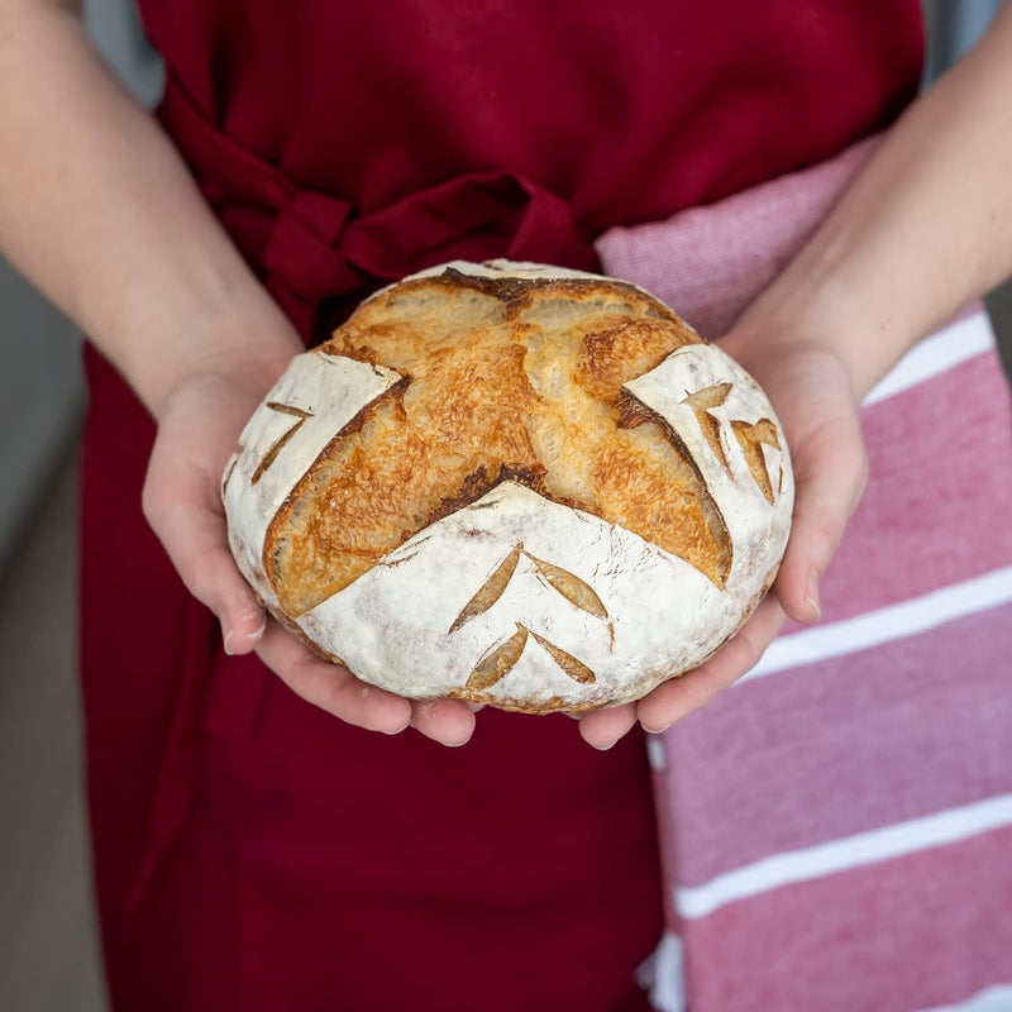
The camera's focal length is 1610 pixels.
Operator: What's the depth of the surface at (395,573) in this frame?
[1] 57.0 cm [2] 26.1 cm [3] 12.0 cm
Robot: 1
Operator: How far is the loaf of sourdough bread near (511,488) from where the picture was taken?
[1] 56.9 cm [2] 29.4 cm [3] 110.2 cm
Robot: 1
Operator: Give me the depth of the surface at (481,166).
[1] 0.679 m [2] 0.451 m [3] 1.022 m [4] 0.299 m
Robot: 1
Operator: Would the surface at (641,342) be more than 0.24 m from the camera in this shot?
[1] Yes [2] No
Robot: 1
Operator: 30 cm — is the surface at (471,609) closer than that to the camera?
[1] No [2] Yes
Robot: 1
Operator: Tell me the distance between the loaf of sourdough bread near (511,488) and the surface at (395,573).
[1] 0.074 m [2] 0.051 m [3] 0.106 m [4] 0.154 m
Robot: 2
